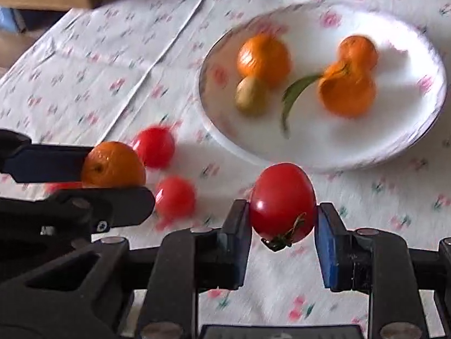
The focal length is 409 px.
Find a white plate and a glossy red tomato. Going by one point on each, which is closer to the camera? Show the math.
White plate: at (408, 131), depth ≈ 26.1 cm
Glossy red tomato: at (282, 210), depth ≈ 13.5 cm
Compare the depths: 13.5 < 26.1
Closer to the camera: glossy red tomato
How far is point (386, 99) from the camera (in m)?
0.301
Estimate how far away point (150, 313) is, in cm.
6.2
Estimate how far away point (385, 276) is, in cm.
7.6
